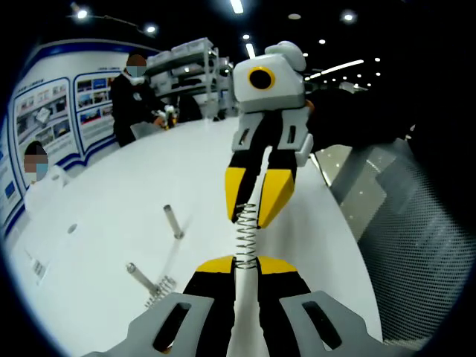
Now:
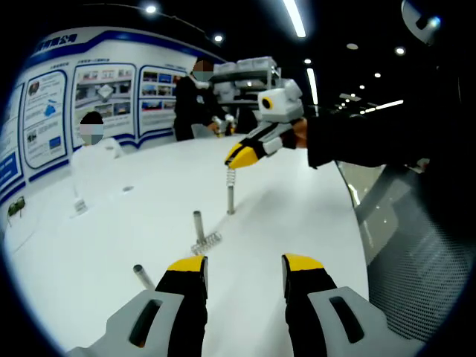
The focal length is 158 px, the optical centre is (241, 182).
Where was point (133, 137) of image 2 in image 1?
[78, 156]
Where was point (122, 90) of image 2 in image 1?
[58, 108]
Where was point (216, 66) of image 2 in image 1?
[150, 58]
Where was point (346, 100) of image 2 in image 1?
hidden
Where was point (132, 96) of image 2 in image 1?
[69, 112]
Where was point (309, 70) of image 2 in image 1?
[248, 45]
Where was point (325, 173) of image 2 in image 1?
hidden
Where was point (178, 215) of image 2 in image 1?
[122, 255]
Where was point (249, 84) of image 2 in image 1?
[187, 70]
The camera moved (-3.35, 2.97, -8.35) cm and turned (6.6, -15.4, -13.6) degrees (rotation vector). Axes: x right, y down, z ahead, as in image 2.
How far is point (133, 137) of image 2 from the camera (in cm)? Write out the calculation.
Same point in image 1: (78, 156)
Lens distortion: too large to triangulate
Depth ≈ 176.7 cm
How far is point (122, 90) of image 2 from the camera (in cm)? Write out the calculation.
Same point in image 1: (58, 108)
Lens distortion: too large to triangulate
Depth ≈ 134.8 cm
